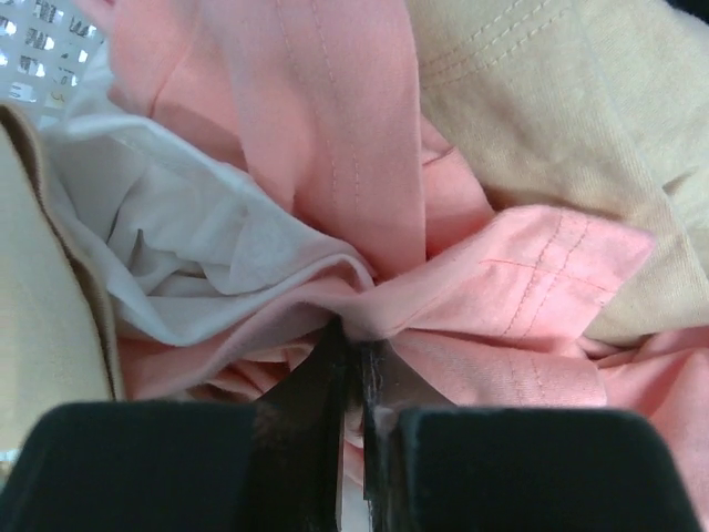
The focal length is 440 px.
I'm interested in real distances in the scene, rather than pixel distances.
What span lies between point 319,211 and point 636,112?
8.5 centimetres

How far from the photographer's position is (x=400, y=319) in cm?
11.5

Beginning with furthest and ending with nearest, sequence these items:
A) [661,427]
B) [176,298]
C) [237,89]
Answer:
[661,427] → [176,298] → [237,89]

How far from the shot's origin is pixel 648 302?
0.139 metres

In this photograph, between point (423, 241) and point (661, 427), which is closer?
point (423, 241)

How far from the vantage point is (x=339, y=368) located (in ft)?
0.321

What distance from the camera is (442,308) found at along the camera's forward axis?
12.4cm

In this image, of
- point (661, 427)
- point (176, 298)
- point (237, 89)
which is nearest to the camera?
point (237, 89)

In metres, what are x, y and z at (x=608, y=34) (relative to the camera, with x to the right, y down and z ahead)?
(0.059, -0.056, 0.102)

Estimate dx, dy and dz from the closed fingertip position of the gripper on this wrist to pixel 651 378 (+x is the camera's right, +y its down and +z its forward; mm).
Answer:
(106, 20, 5)

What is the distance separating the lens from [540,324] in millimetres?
132

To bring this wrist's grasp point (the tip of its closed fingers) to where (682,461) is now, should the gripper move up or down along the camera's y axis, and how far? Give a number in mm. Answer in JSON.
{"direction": "down", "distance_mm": 42}

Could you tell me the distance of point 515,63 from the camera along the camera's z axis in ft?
0.325

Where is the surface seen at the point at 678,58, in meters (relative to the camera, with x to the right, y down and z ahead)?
(0.080, -0.053, 0.107)

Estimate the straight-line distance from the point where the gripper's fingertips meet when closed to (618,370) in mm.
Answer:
97

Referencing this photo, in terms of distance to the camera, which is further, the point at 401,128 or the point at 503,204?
the point at 503,204

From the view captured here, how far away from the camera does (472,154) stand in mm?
115

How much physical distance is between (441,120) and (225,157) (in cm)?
5.7

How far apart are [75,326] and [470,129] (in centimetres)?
10.7

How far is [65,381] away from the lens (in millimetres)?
104

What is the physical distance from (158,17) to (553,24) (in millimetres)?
88

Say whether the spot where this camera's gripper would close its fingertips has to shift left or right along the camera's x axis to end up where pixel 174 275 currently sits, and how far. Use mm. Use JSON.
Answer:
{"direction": "left", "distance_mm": 51}

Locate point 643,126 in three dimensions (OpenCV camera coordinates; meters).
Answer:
(0.074, -0.037, 0.111)

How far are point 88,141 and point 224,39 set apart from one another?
0.043 m

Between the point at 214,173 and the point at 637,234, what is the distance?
114 millimetres

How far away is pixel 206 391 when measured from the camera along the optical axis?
135 mm
